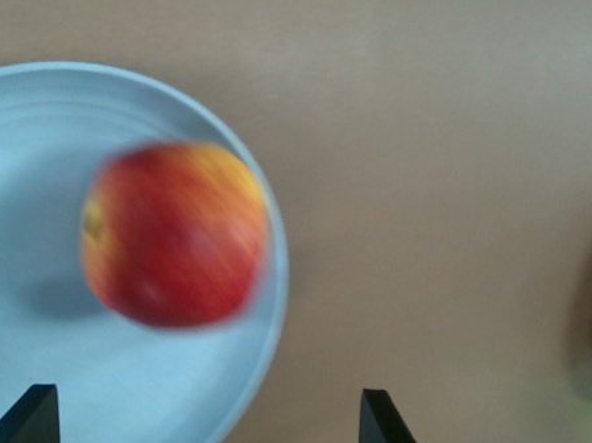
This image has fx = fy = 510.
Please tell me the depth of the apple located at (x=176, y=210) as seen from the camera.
0.171 m.
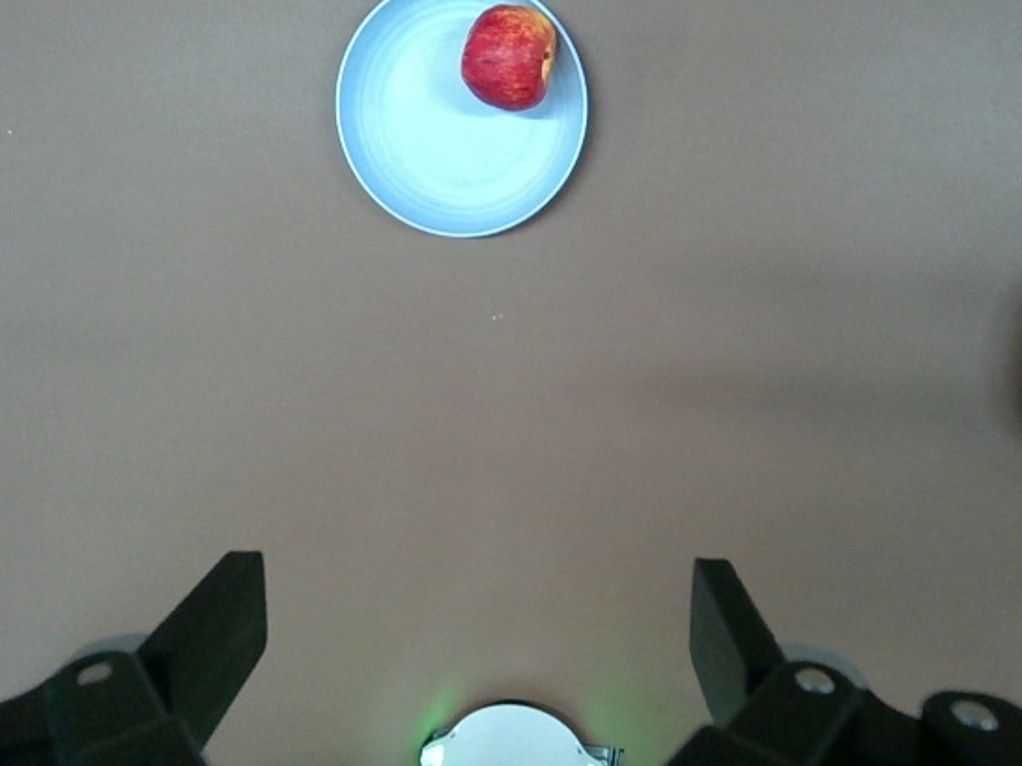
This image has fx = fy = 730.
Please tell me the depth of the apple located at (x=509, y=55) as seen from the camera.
0.502 m.
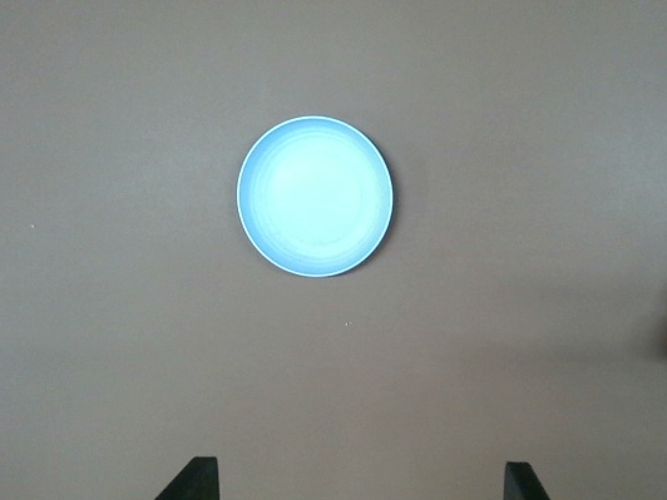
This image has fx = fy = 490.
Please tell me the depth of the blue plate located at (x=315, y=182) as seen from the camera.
0.628 m.
